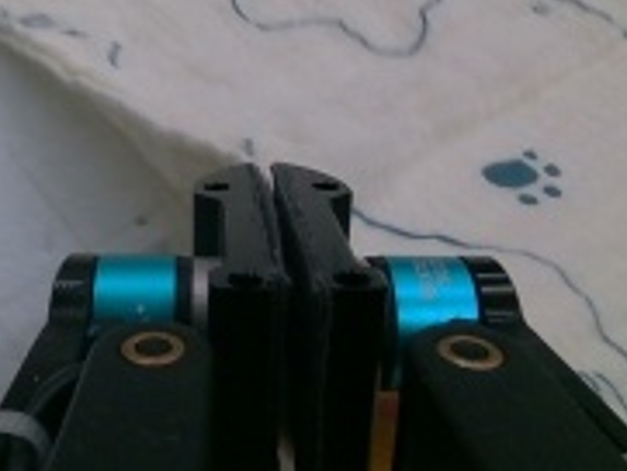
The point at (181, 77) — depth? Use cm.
Roughly 14.9 cm.
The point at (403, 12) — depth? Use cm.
Roughly 18.2 cm.
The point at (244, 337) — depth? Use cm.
Roughly 7.8 cm.
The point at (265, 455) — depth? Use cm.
Roughly 8.0 cm.
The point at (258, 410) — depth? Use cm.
Roughly 7.9 cm.
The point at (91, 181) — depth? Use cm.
Roughly 12.3 cm.
